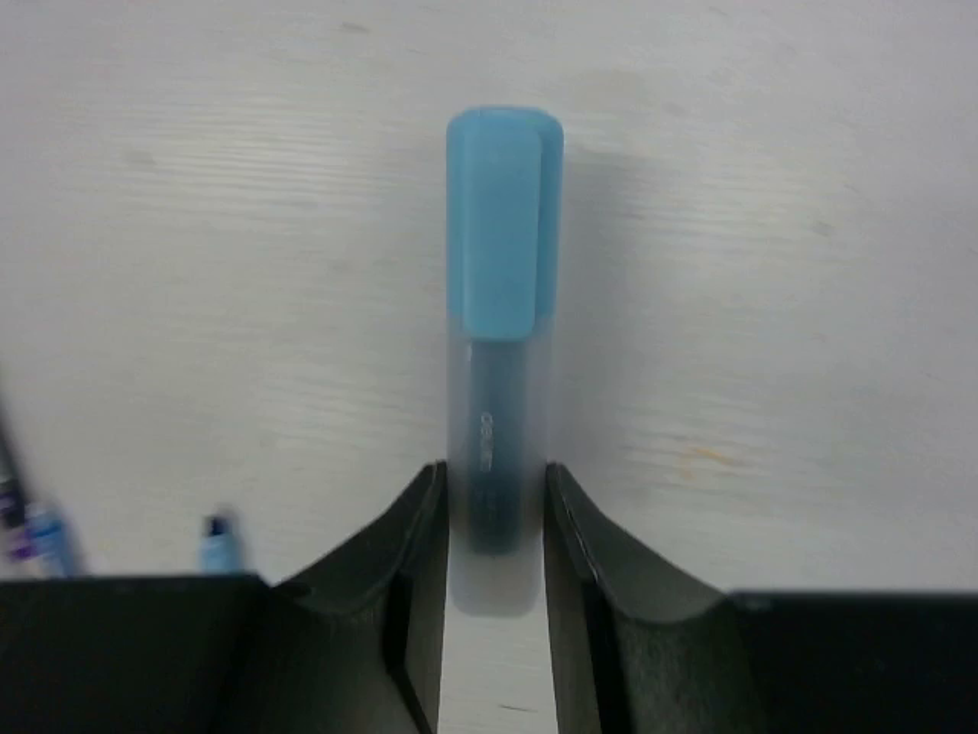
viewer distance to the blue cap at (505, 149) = 109 mm.
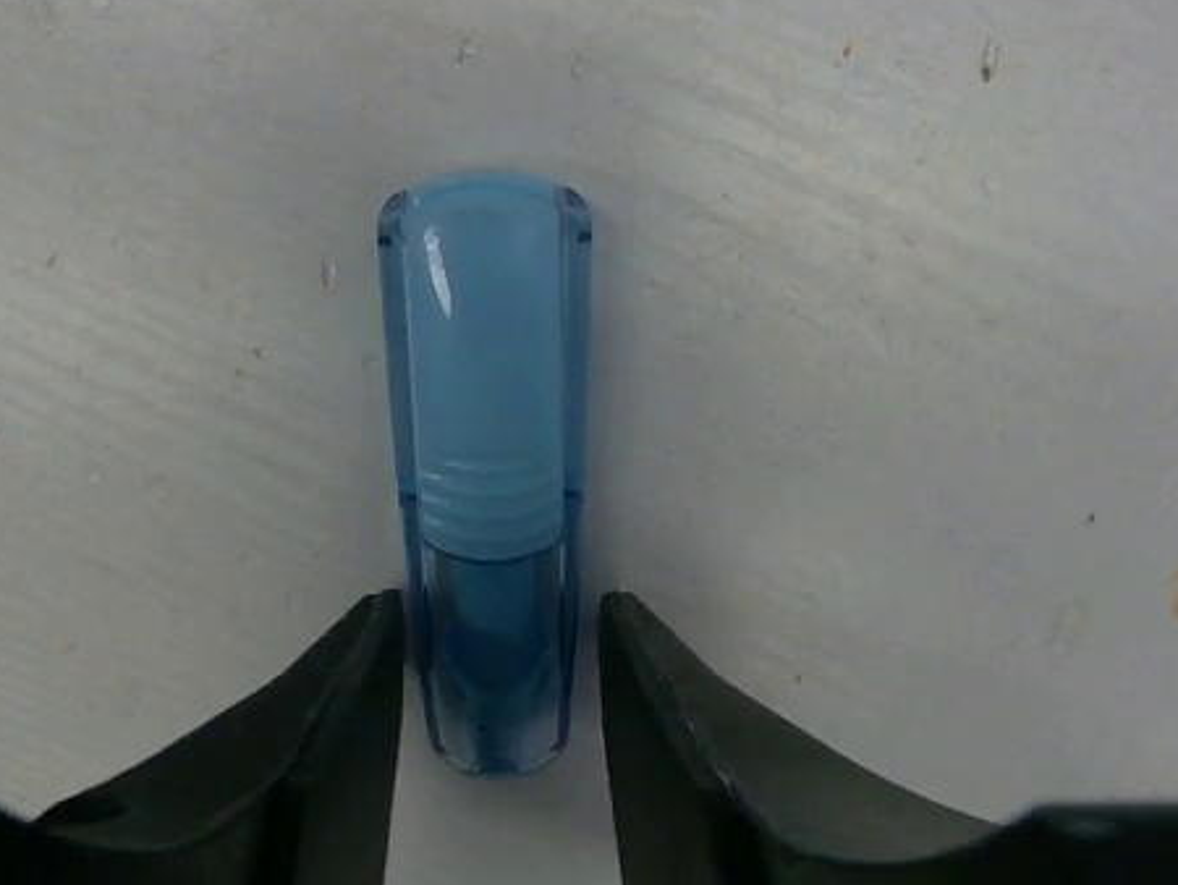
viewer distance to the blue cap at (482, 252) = 124 mm.
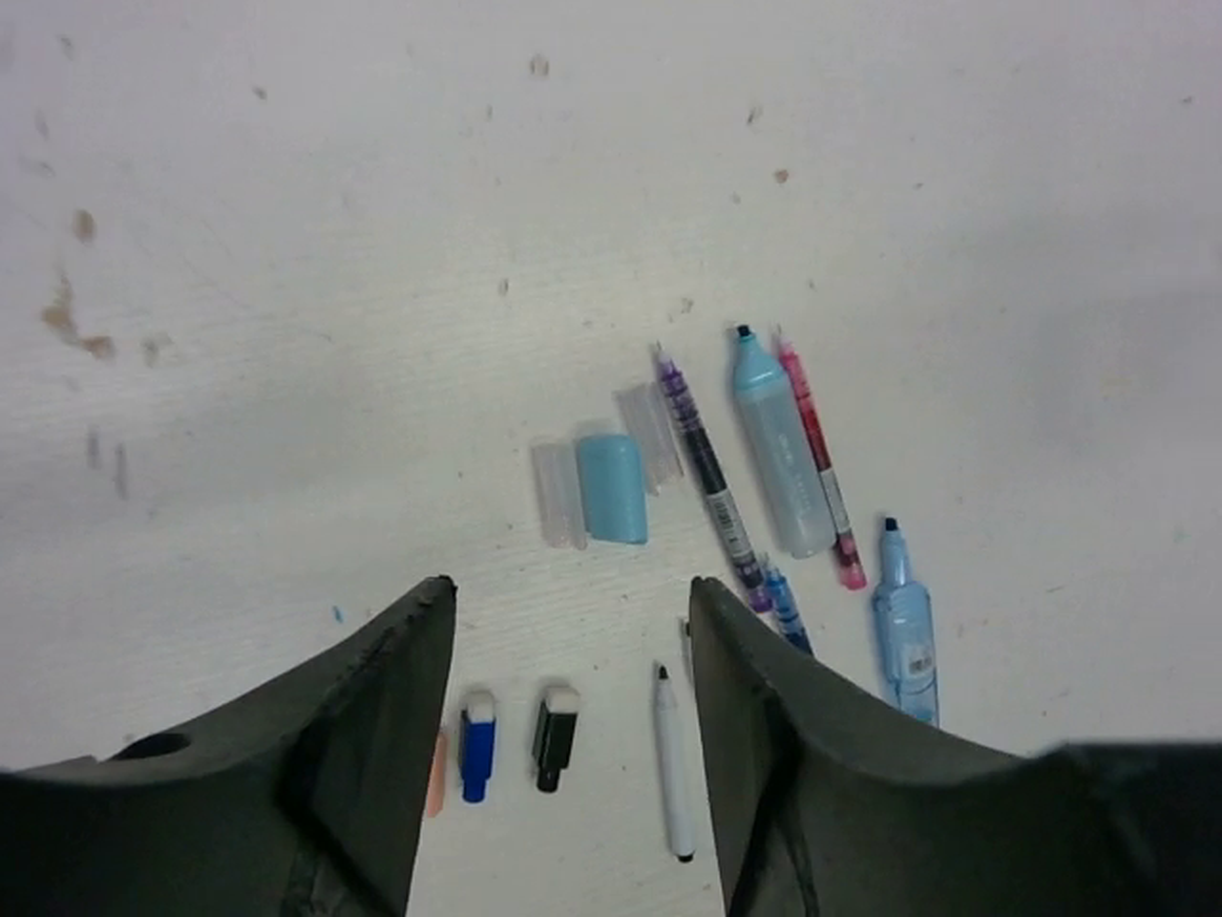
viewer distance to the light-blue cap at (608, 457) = 278 mm.
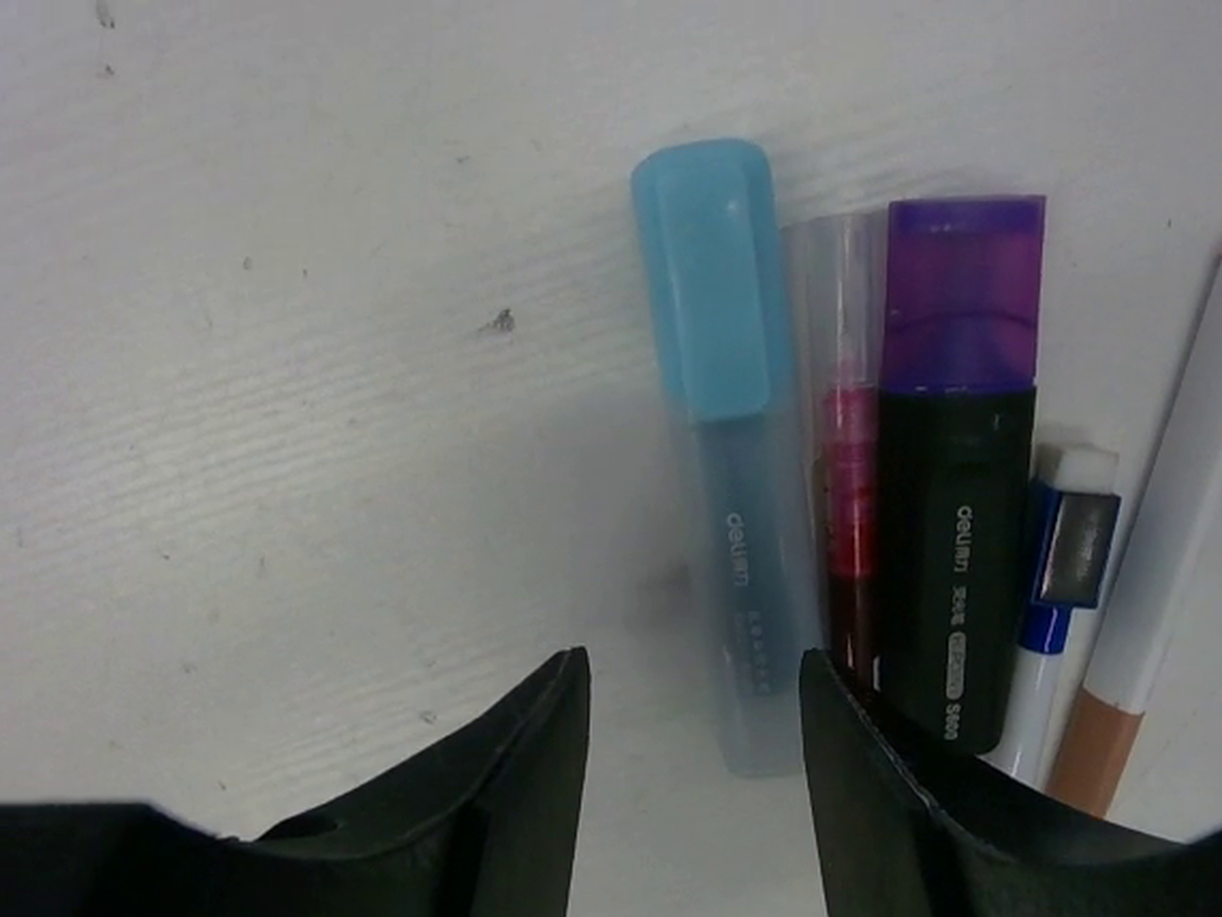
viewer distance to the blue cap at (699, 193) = 135 mm.
